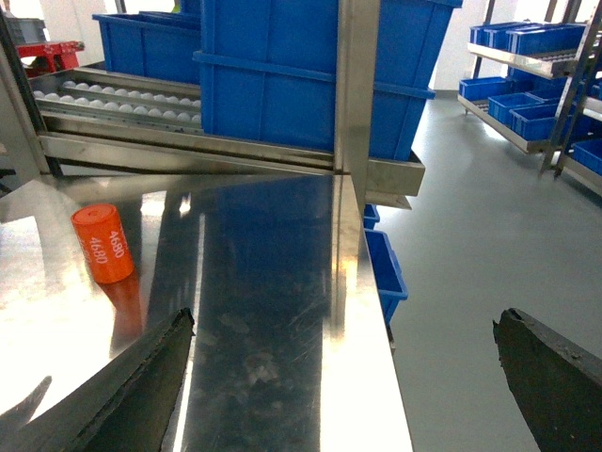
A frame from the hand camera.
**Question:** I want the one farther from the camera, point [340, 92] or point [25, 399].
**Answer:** Point [340, 92]

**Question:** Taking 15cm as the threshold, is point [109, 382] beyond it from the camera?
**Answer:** No

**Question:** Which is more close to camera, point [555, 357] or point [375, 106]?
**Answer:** Point [555, 357]

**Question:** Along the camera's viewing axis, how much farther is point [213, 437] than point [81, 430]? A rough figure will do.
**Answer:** About 22cm

